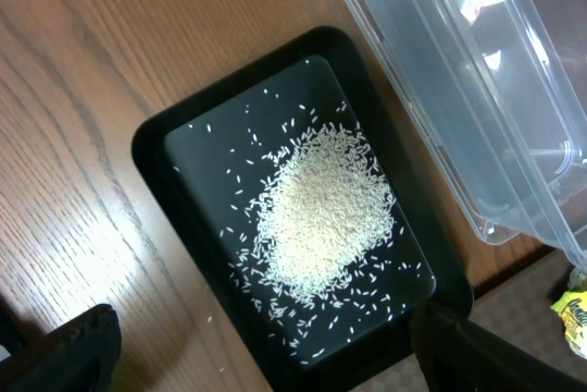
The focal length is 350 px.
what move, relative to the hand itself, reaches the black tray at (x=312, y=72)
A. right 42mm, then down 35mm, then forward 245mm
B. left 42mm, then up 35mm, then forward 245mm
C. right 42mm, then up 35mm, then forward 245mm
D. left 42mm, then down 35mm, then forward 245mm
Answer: C
